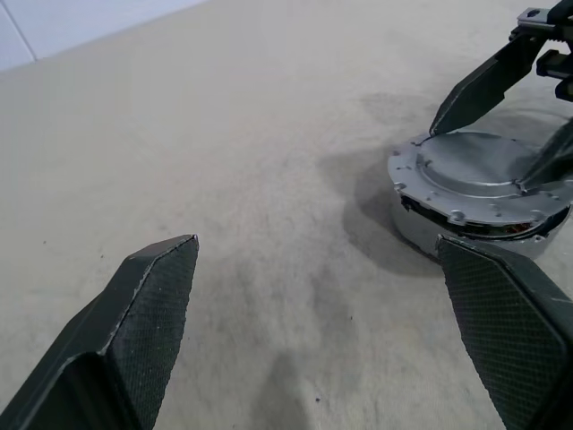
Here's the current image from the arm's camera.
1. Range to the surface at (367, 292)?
0.188 m.
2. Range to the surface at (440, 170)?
0.183 m.
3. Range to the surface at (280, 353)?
0.168 m.
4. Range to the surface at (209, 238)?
0.220 m.
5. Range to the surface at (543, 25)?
0.188 m.
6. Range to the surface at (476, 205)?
0.167 m.
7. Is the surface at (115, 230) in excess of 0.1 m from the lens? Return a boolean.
True
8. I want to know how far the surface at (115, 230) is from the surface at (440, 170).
0.208 m.
